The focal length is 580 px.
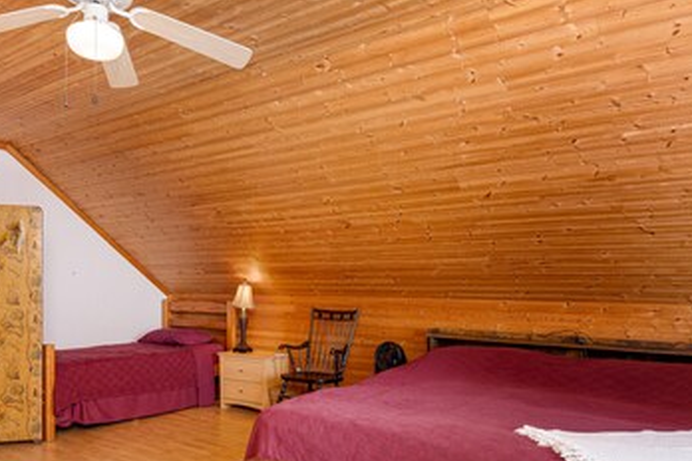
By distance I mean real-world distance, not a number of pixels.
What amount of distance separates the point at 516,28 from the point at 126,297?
4722mm

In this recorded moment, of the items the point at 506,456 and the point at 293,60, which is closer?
the point at 506,456

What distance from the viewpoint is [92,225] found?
563 cm

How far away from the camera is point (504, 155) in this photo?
131 inches

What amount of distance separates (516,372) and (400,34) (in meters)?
2.12

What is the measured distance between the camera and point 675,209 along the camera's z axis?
3325 millimetres

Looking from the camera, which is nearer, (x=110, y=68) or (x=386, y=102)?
(x=110, y=68)

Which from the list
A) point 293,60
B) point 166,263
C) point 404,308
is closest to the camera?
point 293,60

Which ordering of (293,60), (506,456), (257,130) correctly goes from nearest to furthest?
(506,456), (293,60), (257,130)

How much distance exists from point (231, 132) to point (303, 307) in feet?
6.90

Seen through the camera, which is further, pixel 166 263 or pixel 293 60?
pixel 166 263

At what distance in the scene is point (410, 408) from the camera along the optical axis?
9.11 ft

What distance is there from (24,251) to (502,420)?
350cm

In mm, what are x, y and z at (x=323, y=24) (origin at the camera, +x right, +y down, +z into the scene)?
(-126, -957, 2826)

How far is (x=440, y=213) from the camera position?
12.7 feet

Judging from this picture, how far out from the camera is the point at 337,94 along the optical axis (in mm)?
3321

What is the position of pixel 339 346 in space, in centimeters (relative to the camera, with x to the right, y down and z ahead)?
(-8, 106, 517)

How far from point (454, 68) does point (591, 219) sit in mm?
1268

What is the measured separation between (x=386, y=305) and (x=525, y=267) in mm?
1291

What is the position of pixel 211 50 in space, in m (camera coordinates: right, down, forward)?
(-0.55, -0.72, 2.34)

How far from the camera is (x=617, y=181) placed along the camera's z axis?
3262 mm

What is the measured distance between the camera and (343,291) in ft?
16.6

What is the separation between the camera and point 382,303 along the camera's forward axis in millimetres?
4946
